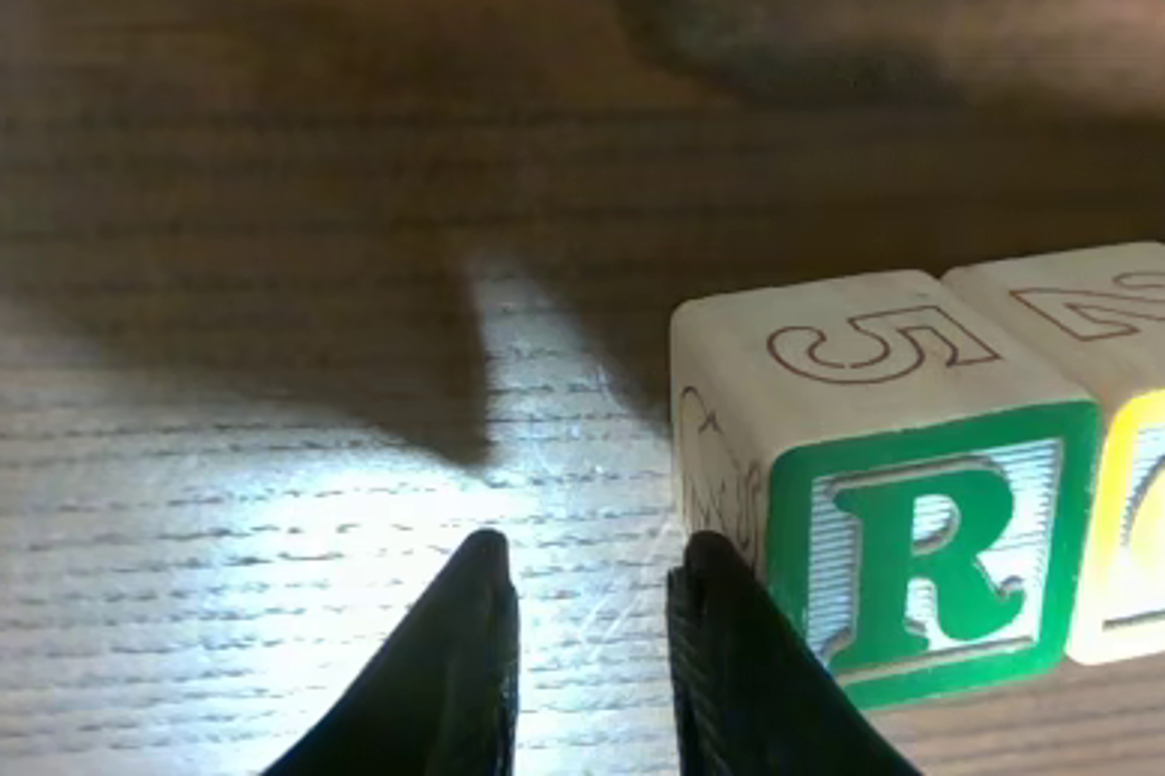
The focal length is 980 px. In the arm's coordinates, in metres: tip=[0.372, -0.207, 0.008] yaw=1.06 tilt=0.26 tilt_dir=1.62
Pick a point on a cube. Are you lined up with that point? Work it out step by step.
Cube: at (884, 435)
Where the gripper would land: (546, 493)
Error right in the image ≈ 0.022 m
Error up in the image ≈ 0.022 m
Image right, in the arm's axes = (cos(yaw), sin(yaw)) = (cos(1.06), sin(1.06)) = (0.489, 0.872)
Image up, in the arm's axes = (-sin(yaw), cos(yaw)) = (-0.872, 0.489)
Move = error right · image right + error up · image up = 0.022 · (0.489, 0.872) + 0.022 · (-0.872, 0.489) = (-0.008, 0.030) m
Goal = tip + move = (0.372, -0.207) + (-0.008, 0.030) = (0.364, -0.177) m
Distance to move = √((-0.008)² + 0.030²) = 0.031 m
Lined up (within 0.02 m)? 0.031 ≥ 0.02, so no
